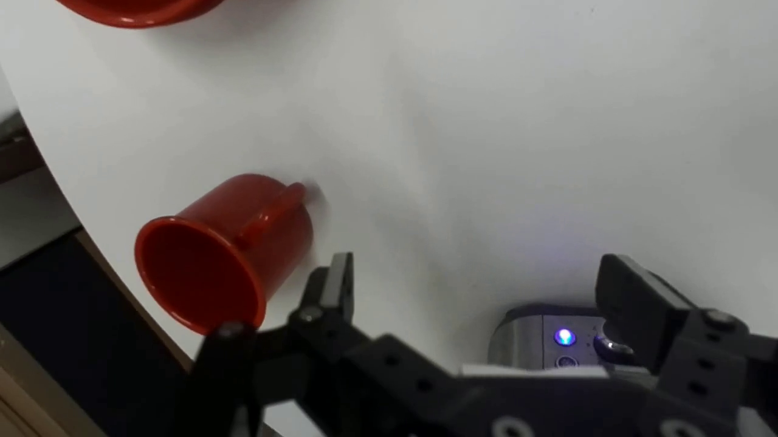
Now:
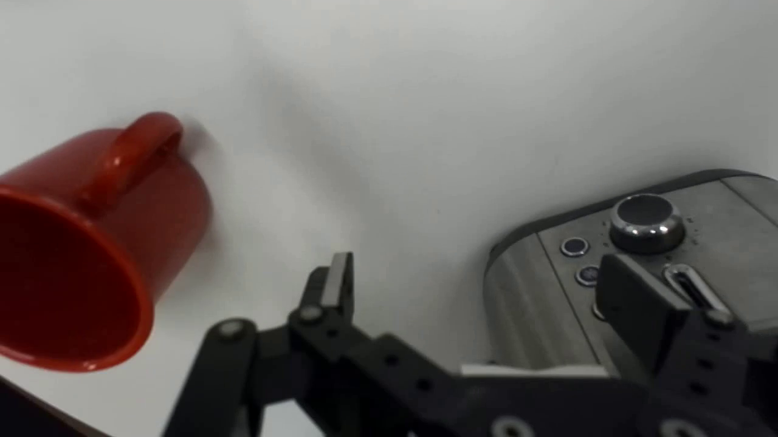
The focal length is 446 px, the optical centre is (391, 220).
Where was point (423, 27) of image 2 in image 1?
[483, 156]
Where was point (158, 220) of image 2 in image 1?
[280, 252]
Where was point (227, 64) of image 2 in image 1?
[344, 152]
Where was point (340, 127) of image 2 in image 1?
[412, 207]
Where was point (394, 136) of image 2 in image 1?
[450, 221]
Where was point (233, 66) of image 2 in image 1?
[347, 154]
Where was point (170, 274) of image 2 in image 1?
[280, 286]
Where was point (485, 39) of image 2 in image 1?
[527, 173]
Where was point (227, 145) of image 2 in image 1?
[332, 201]
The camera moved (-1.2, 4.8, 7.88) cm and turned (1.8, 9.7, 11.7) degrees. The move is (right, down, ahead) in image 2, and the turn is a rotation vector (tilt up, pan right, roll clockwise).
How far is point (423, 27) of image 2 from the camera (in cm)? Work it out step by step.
In image 1: (483, 156)
Lens distortion: small
Without the rotation = (483, 156) rotated by (-1.8, -9.7, -11.7) degrees = (393, 162)
Disparity in y = 162 − 27 = 135 px
Pixels from centre = 162 − 220 = -58 px
Depth = (focal length × move down − pixels from centre × move ahead) / disparity = (446 × 4.8 − (-58) × 7.88) / 135 = (2140.8 − (-457.04)) / 135 = 2597.84 / 135 = 19.2 cm
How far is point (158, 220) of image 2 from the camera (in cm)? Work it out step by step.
In image 1: (280, 252)
Lens distortion: small
Without the rotation = (280, 252) rotated by (-1.8, -9.7, -11.7) degrees = (207, 300)
Disparity in y = 300 − 220 = 80 px
Pixels from centre = 300 − 220 = 80 px
Depth = (focal length × move down − pixels from centre × move ahead) / disparity = (446 × 4.8 − 80 × 7.88) / 80 = (2140.8 − 630.4) / 80 = 1510.4 / 80 = 18.9 cm
